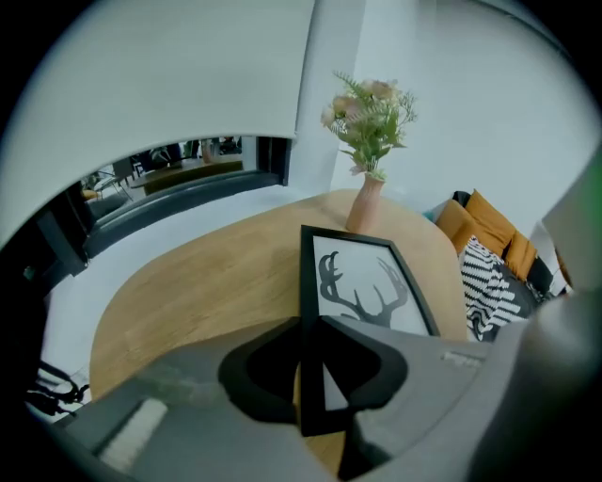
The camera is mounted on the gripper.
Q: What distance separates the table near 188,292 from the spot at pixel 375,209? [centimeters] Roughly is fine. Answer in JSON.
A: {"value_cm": 36}
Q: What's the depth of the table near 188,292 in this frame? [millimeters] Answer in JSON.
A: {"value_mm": 159}
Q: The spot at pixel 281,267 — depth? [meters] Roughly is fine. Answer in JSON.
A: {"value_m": 0.22}
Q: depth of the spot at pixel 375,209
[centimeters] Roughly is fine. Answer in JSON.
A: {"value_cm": 28}
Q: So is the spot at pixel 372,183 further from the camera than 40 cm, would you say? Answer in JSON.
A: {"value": false}
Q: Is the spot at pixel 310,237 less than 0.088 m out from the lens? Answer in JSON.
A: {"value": false}
